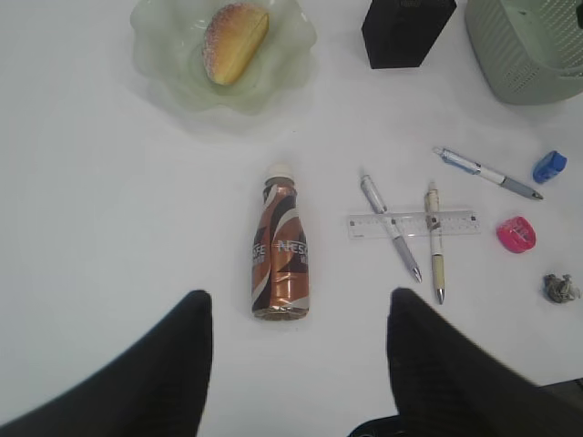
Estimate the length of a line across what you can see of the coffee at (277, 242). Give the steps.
Real size ≈ 5.3 cm
Edges: (253, 242), (306, 242)
Size in pixels = 306 − 253 = 53 px
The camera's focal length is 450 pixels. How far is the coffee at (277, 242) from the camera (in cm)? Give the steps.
Distance = focal length × real size / size in pixels = 450 × 5.3 / 53 = 45.0 cm
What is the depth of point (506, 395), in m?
0.072
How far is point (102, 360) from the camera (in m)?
0.427
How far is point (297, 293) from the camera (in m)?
0.425
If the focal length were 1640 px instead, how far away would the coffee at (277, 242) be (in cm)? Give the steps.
Distance = focal length × real size / size in pixels = 1640 × 5.3 / 53 = 164.0 cm
